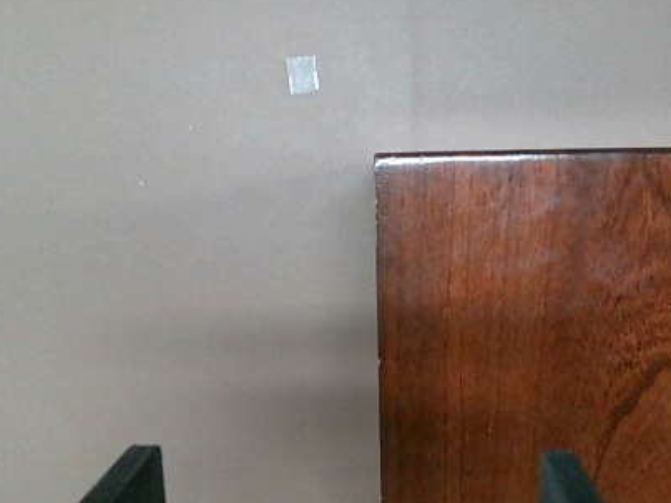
1. I want to know how far the spot at x=218, y=186 is from the camera. I need it in centimetres.
Around 55.3 cm.
2. Please report the distance between the lens and the spot at x=254, y=399. I need it in centimetres.
It's about 57.1 cm away.
3. does the spot at x=323, y=110 sit closer to the lens than the spot at x=499, y=214 does
Answer yes or no.
No
4. camera to the spot at x=20, y=130 distance pls
I need it in centimetres.
55.7 cm, roughly.
5. What's the distance to the spot at x=417, y=405 from the camera position (centimetres)?
34.9 cm.
6. does the spot at x=211, y=141 exceed 40 cm in distance from the camera
Answer yes or no.
Yes
7. Judging from the image, how far is the spot at x=20, y=130 from the spot at x=211, y=141 (centimetres)?
I'd say 16.5 cm.
